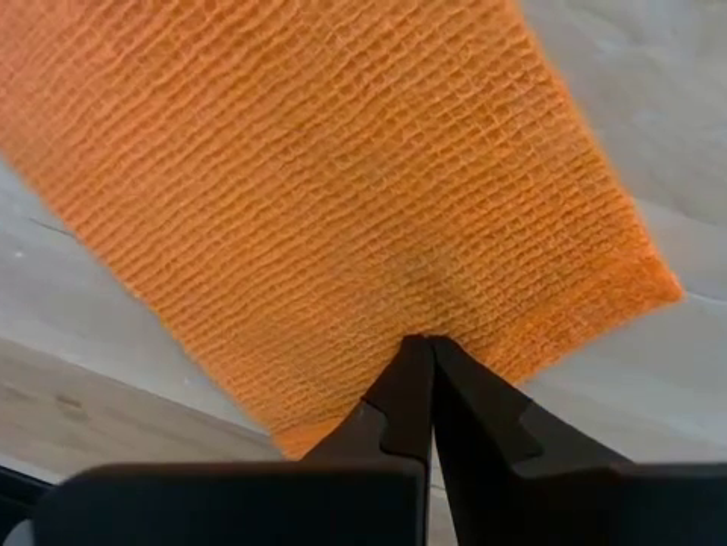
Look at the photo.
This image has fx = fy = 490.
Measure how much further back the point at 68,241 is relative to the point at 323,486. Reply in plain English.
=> 0.059 meters behind.
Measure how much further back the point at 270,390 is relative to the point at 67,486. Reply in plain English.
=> 0.068 meters behind.
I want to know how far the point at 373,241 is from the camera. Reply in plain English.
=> 0.091 meters or so.
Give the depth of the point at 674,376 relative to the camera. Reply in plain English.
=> I'd estimate 0.088 meters.
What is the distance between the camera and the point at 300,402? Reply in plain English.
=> It's roughly 0.106 meters from the lens.
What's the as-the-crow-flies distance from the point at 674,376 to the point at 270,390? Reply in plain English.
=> approx 0.080 meters
